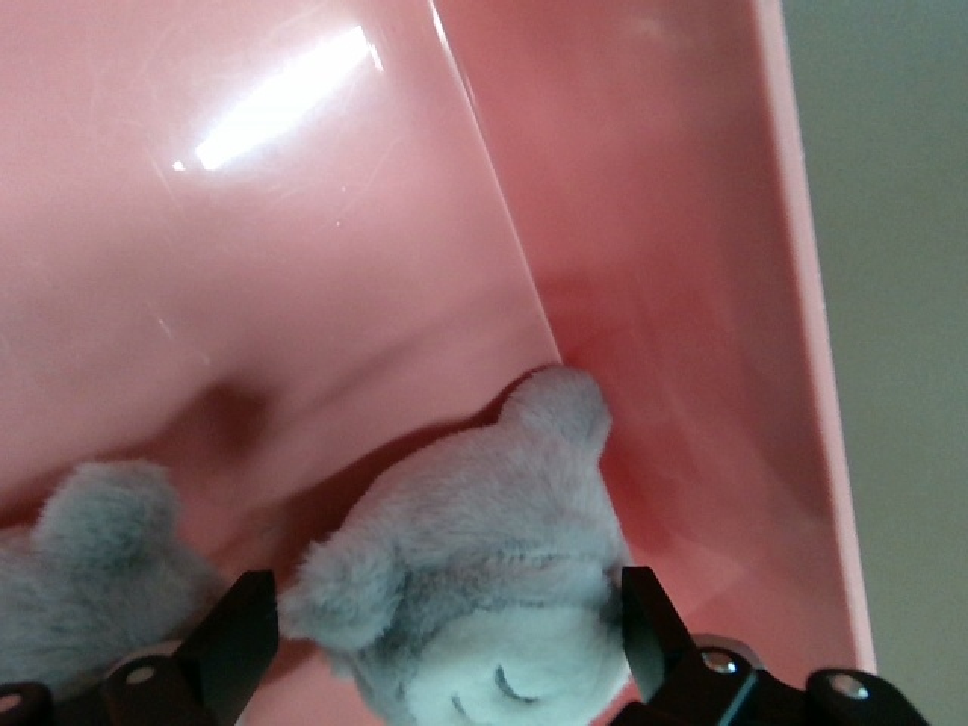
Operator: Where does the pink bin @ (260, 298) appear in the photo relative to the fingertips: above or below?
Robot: above
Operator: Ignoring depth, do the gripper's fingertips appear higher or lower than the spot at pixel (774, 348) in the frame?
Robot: lower
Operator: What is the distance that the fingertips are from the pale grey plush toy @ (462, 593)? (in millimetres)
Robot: 35
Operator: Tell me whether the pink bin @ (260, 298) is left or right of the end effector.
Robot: left
